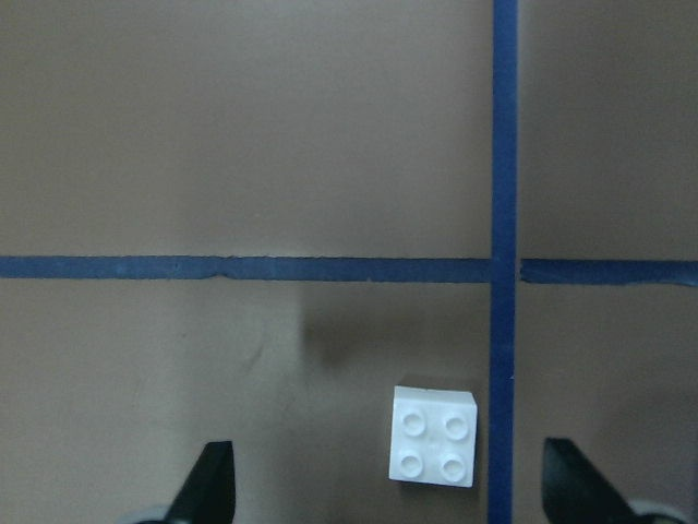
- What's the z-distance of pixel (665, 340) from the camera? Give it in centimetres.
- around 20.3 cm
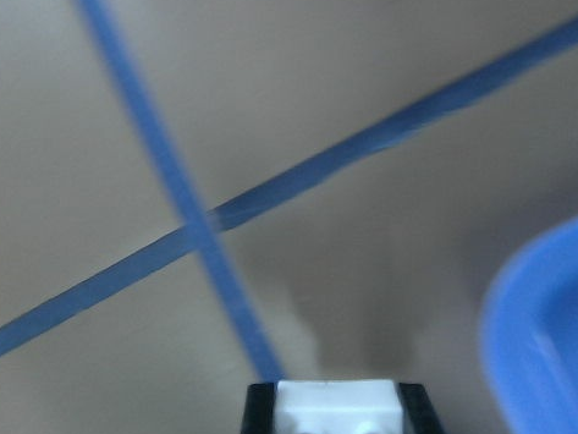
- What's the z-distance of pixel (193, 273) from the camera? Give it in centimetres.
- around 21.0 cm
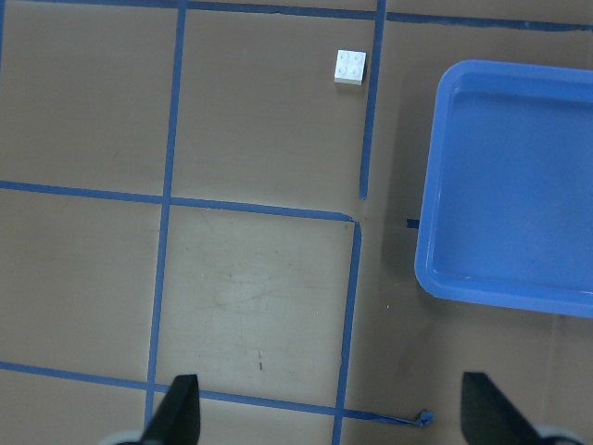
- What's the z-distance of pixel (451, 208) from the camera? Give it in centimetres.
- around 50.5 cm
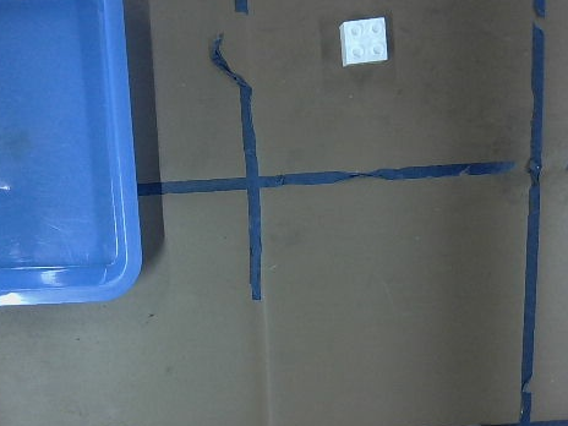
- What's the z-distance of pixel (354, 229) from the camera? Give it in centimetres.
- around 48.6 cm
